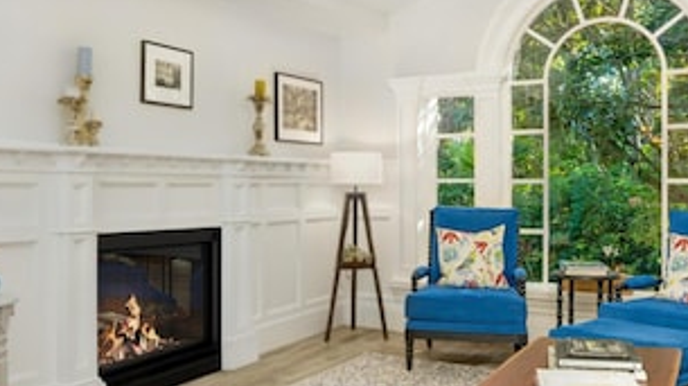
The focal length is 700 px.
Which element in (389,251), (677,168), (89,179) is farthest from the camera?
(389,251)

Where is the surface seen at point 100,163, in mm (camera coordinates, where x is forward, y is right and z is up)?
(3626, -1269, 154)

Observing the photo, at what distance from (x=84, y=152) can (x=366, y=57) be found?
2.86 m

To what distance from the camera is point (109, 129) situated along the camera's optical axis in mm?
3826

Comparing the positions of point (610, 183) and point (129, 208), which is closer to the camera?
point (129, 208)

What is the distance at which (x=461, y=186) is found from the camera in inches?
215

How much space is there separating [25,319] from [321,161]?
8.25 feet

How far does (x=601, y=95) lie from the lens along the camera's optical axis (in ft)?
16.5

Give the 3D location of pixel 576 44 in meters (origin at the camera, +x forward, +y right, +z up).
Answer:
(5.08, 1.70, 1.09)

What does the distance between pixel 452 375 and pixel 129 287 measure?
1960 mm

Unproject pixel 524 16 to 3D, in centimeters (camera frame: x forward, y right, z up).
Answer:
(517, 134, 131)

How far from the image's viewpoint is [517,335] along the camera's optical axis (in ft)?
13.6

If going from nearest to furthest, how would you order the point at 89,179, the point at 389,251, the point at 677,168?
the point at 89,179 < the point at 677,168 < the point at 389,251

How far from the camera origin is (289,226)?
510 cm

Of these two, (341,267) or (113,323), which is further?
(341,267)

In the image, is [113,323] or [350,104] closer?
[113,323]

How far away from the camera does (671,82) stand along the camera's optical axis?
15.7ft

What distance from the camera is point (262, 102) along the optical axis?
485cm

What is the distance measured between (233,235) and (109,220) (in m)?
0.97

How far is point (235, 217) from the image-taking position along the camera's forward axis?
14.8ft

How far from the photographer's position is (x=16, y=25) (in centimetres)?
335

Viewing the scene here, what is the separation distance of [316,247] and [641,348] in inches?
114

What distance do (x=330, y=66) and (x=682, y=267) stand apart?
3078 millimetres
